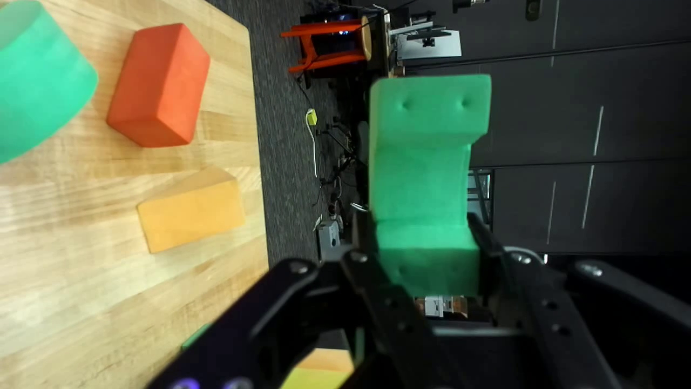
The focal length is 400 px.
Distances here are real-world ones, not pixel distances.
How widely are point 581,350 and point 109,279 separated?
0.252 m

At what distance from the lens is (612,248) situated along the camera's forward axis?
5052 mm

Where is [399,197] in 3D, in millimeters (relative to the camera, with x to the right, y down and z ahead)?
(21, 1, 154)

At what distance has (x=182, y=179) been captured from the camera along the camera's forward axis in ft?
1.027

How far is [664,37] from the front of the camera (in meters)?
4.118

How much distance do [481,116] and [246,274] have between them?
33.2 centimetres

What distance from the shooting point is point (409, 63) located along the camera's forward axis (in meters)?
4.559

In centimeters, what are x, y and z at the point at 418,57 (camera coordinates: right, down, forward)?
(73.0, -137.5, 397.7)

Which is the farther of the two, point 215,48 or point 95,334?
point 215,48

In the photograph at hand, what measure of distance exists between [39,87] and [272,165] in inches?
107.46

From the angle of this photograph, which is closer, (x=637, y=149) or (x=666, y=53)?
(x=666, y=53)

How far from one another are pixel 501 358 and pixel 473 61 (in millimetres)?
4950

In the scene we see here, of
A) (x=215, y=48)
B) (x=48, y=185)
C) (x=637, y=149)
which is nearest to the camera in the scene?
(x=48, y=185)

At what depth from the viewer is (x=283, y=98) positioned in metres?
3.084

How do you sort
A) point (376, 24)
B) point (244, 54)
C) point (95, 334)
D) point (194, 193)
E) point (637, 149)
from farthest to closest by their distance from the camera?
point (637, 149)
point (376, 24)
point (244, 54)
point (194, 193)
point (95, 334)

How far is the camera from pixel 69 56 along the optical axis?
0.583 feet

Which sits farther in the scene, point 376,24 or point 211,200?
point 376,24

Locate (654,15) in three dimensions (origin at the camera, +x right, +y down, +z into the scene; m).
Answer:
(3.169, -1.838, 4.071)

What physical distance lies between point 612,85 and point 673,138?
3.051ft

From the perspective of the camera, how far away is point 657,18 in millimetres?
4070

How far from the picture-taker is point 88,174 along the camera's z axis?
23.0 cm

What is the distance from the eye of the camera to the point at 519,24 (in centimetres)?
432.2
